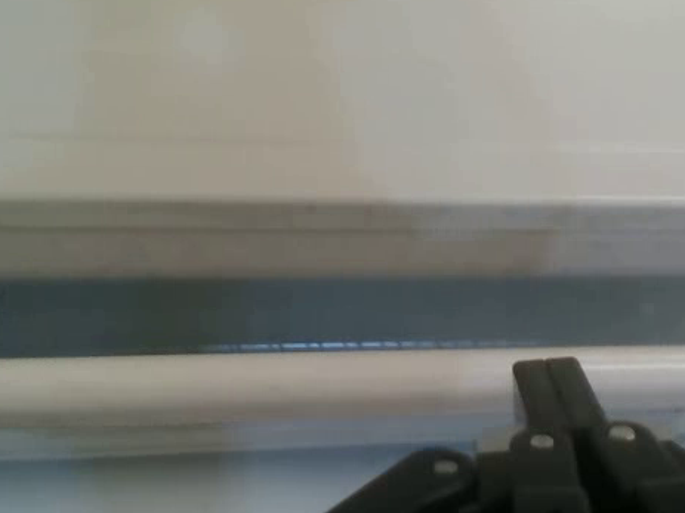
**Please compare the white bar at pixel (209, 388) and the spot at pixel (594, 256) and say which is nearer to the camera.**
the white bar at pixel (209, 388)

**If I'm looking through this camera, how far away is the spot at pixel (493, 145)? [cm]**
roughly 28.1 cm

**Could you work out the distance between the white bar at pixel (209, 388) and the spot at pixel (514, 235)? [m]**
roughly 0.111 m

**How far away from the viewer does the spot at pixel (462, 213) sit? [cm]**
roughly 27.6 cm

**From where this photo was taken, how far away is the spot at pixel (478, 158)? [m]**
roughly 0.278 m

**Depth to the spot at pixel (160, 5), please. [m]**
roughly 0.284 m

